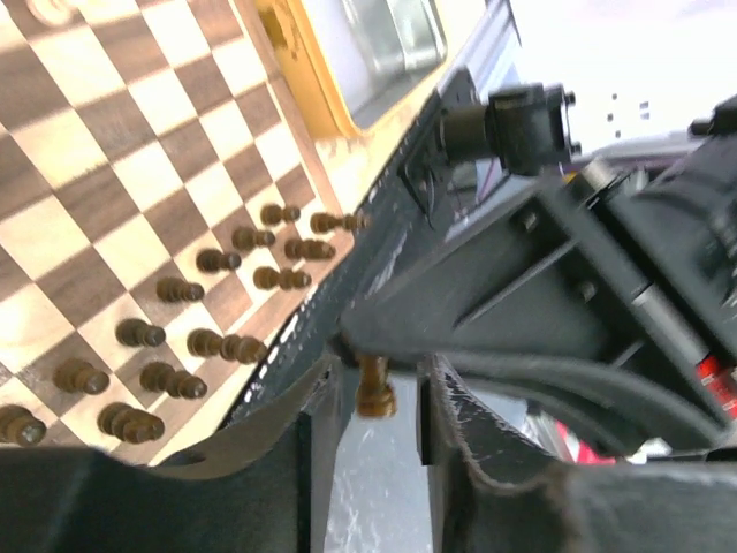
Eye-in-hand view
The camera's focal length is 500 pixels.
> Would a 20 centimeters advance of the TCP along its approach vector fall short of the chessboard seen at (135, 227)?
No
> how far to the dark pawn seen at (13, 426) from the fingertips
Use a full sentence.
Measured from the fingertips, the dark pawn seen at (13, 426) is 17.1 centimeters away.
> What's the horizontal offset of the chessboard from the tool tip in this view? Use a full sentence.
Taken left-right from the claw, the chessboard is located 13.9 centimeters left.
